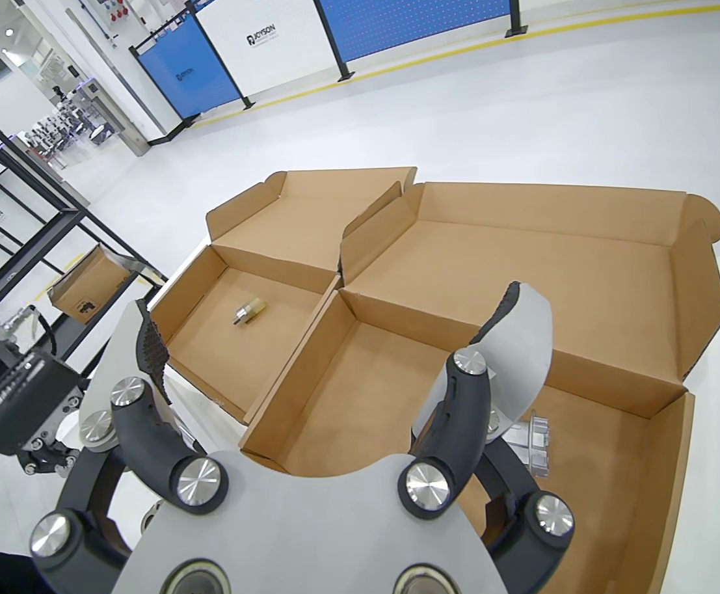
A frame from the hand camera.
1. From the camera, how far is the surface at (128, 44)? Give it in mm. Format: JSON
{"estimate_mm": 2654}
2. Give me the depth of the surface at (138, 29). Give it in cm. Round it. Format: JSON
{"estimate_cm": 272}
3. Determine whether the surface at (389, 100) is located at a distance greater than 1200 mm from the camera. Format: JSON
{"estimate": true}
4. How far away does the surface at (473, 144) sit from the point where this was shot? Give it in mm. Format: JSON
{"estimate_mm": 1584}
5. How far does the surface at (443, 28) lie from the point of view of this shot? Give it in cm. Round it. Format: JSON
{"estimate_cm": 232}
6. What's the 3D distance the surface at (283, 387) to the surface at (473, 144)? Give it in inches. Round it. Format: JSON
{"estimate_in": 65}
